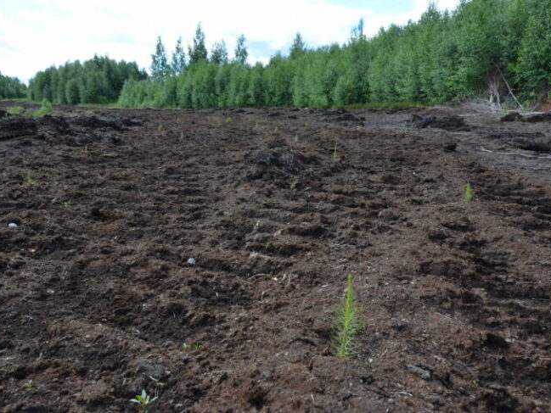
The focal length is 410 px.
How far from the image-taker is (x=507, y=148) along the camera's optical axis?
736 centimetres

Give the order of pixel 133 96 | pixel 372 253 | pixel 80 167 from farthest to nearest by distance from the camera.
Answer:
pixel 133 96
pixel 80 167
pixel 372 253

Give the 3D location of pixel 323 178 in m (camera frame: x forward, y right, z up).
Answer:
(5.30, 0.61, 0.36)

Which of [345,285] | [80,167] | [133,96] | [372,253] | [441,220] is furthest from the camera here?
[133,96]

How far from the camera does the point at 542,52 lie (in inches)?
563

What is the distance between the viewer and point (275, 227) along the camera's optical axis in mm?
3695

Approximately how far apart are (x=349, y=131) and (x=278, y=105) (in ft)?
77.6

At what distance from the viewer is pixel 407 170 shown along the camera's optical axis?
589 cm

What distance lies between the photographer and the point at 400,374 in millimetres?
1805

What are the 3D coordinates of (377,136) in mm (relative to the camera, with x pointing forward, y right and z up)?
(8869, 2175, 1490)

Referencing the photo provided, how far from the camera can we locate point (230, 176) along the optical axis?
532 centimetres

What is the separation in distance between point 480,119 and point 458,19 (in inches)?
425

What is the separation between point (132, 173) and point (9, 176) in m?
1.42

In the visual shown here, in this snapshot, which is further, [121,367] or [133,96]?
[133,96]

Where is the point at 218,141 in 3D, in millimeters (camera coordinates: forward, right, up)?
(8312, -1157, 1327)

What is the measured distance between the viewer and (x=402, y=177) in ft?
18.1

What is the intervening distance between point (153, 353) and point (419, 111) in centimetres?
1574

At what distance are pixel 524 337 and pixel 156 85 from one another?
51.0 meters

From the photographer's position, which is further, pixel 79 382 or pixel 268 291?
pixel 268 291

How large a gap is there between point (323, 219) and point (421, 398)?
2.35 metres

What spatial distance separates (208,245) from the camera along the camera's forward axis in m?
3.34

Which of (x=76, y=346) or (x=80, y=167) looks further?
(x=80, y=167)

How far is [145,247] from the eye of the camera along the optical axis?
10.7 ft
